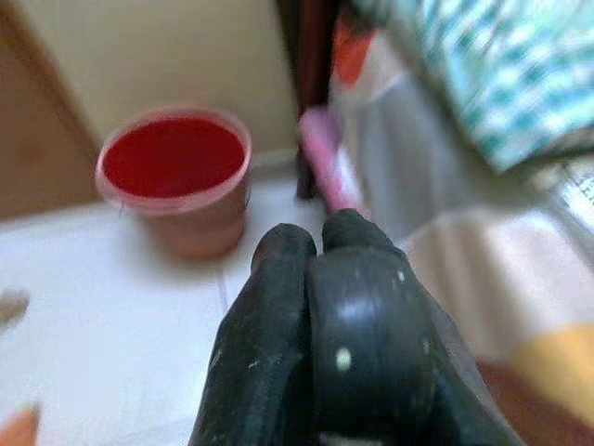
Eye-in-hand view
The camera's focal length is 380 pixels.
Seen from the camera, the point at [505, 354] lies at a depth of 359 millimetres.
In this image, the depth of the point at [557, 25] is roughly 320 millimetres.
The point at [43, 400] sits 776 millimetres from the camera.
Of the point at [174, 150] and the point at [573, 74], the lower depth value goes to the point at [573, 74].
Checking the point at [383, 50] against the point at [192, 113], the one with less depth is the point at [383, 50].
